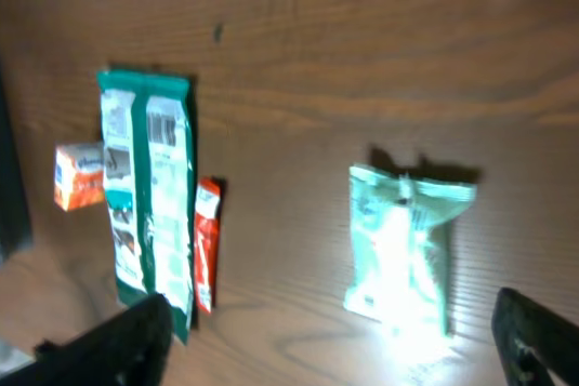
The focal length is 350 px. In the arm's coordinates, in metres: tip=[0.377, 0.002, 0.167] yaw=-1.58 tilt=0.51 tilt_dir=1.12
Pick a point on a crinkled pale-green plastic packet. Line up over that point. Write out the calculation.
Crinkled pale-green plastic packet: at (406, 209)
Where the gripper would land: (433, 202)
Gap right in the image ≈ -0.017 m
Gap up in the image ≈ -0.006 m
Image right, in the arm's axes = (cos(yaw), sin(yaw)) = (cos(-1.58), sin(-1.58)) = (-0.009, -1.000)
Image up, in the arm's axes = (-sin(yaw), cos(yaw)) = (1.000, -0.009)
Move = gap right * image right + gap up * image up = -0.017 * (-0.009, -1.000) + (-0.006) * (1.000, -0.009) = (-0.006, 0.017) m
Target = tip + move = (0.377, 0.002) + (-0.006, 0.017) = (0.371, 0.019) m
Length of the move = sqrt((-0.006)^2 + 0.017^2) = 0.018 m
Lined up already (within 0.02 m)? 0.018 < 0.02, so yes
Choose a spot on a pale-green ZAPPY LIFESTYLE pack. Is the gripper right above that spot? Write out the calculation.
Pale-green ZAPPY LIFESTYLE pack: at (146, 123)
Where the gripper would land: (433, 202)
Gap right in the image ≈ -0.288 m
Gap up in the image ≈ 0.045 m
Image right, in the arm's axes = (cos(yaw), sin(yaw)) = (cos(-1.58), sin(-1.58)) = (-0.009, -1.000)
Image up, in the arm's axes = (-sin(yaw), cos(yaw)) = (1.000, -0.009)
Move = gap right * image right + gap up * image up = -0.288 * (-0.009, -1.000) + 0.045 * (1.000, -0.009) = (0.048, 0.288) m
Target = tip + move = (0.377, 0.002) + (0.048, 0.288) = (0.425, 0.290) m
Length of the move = sqrt(0.048^2 + 0.288^2) = 0.292 m
Lined up (within 0.02 m)? 0.292 >= 0.02, so no
